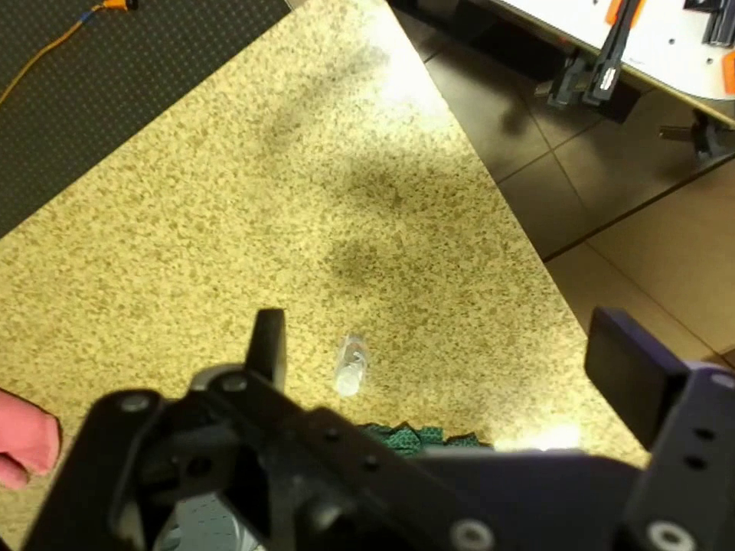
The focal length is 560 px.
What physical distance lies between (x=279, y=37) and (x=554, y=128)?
1.01 m

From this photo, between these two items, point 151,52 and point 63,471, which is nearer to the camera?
point 63,471

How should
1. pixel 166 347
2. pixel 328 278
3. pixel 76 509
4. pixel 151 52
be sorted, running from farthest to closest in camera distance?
pixel 151 52, pixel 166 347, pixel 328 278, pixel 76 509

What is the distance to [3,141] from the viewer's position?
4.950ft

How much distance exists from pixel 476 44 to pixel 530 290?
2.820ft

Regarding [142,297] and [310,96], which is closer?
[310,96]

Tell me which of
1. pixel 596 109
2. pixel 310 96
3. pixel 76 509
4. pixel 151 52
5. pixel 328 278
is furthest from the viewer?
pixel 151 52

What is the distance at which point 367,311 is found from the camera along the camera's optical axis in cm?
64.9

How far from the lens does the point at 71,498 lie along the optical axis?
0.265 feet

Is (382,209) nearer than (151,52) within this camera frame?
Yes

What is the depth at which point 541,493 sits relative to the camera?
0.09 meters

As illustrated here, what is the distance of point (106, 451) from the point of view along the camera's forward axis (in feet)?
0.30

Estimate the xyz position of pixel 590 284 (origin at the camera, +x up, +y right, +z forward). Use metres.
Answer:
(-0.018, 0.446, 1.154)

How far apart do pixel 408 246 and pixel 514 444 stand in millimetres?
276

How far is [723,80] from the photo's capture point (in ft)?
1.79

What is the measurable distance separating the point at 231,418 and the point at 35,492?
838mm

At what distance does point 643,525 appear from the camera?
0.07 metres

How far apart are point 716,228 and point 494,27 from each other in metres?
0.62

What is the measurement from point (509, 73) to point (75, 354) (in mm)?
1142

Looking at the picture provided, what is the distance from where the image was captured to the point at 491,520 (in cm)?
7.3

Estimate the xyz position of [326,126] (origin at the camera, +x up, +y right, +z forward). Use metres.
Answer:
(0.157, -0.044, 0.592)

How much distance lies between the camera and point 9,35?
1424 millimetres

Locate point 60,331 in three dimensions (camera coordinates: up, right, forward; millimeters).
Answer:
(-71, -388, 688)
